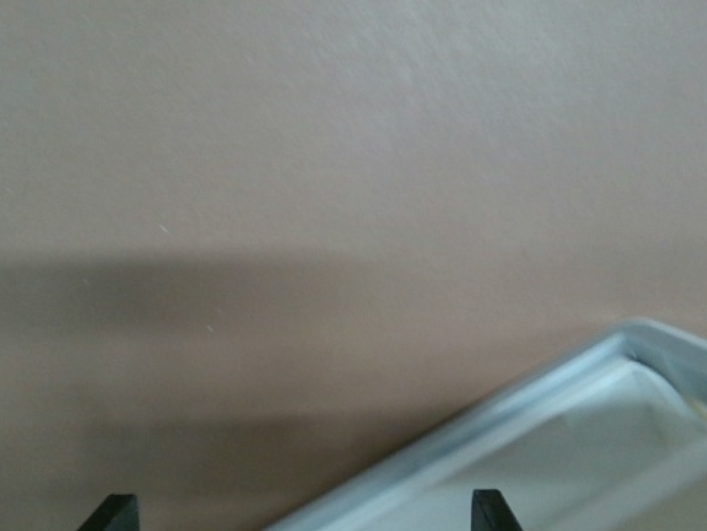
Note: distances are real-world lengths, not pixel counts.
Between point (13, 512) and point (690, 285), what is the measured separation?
32.5cm

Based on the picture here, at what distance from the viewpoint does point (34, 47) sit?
8.30 inches

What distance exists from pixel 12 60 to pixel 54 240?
6.9cm

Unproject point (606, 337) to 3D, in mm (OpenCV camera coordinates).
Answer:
(110, 32, 245)

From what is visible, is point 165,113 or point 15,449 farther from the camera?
point 15,449

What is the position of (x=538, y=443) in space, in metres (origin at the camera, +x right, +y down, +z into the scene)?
(0.078, 0.075, 0.234)

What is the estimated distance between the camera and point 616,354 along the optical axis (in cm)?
23.6

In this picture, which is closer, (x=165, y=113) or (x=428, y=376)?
(x=165, y=113)

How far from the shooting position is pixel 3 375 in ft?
0.766

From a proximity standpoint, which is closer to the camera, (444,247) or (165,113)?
(165,113)

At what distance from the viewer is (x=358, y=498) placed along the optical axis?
0.242 metres

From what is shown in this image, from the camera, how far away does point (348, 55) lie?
0.731 ft

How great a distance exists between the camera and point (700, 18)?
23.3cm

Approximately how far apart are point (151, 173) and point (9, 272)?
72 mm

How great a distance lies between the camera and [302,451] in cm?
25.3

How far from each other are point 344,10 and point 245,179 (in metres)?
0.075

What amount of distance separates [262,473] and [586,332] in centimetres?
16.1

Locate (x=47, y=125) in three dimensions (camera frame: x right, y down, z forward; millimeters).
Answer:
(-119, -54, 216)

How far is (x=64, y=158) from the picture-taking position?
22.0 centimetres

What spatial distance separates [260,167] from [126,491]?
159 millimetres

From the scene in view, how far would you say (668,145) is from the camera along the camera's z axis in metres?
0.242
